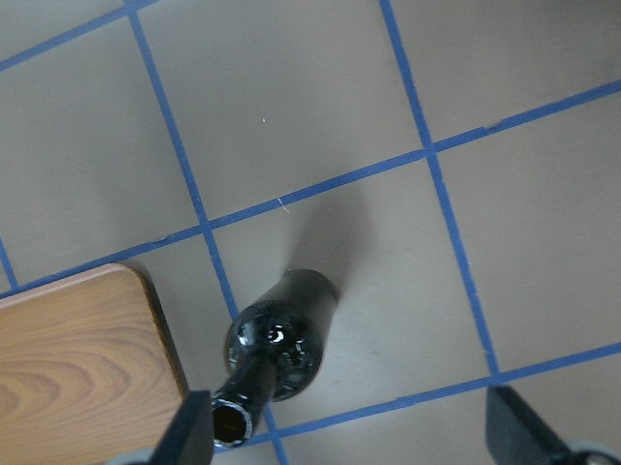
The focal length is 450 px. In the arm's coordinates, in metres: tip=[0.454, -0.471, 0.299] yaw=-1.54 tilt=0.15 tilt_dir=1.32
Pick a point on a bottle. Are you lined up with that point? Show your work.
Bottle: pixel (277, 345)
Going straight down, the gripper lands at: (368, 274)
Gap right in the image ≈ -0.057 m
Gap up in the image ≈ -0.022 m
Image right, in the arm's axes = (cos(yaw), sin(yaw)) = (cos(-1.54), sin(-1.54)) = (0.031, -1.000)
Image up, in the arm's axes = (-sin(yaw), cos(yaw)) = (1.000, 0.031)
Move = gap right × image right + gap up × image up = -0.057 × (0.031, -1.000) + (-0.022) × (1.000, 0.031) = (-0.024, 0.056) m
Goal = tip + move = (0.454, -0.471) + (-0.024, 0.056) = (0.430, -0.415) m
Length of the move = √((-0.024)² + 0.056²) = 0.061 m
Lined up (within 0.02 m)? 0.061 ≥ 0.02, so no
